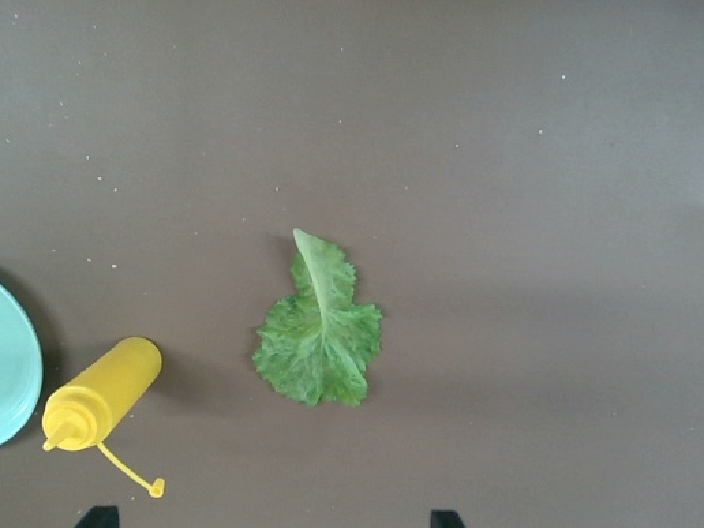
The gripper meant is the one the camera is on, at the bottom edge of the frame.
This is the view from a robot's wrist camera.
What's the planar correction from the current tool axis to the green lettuce leaf, in cm? Right 1.7 centimetres and up 1.6 centimetres.
Operator check: the yellow squeeze bottle left or right of TCP? Left.
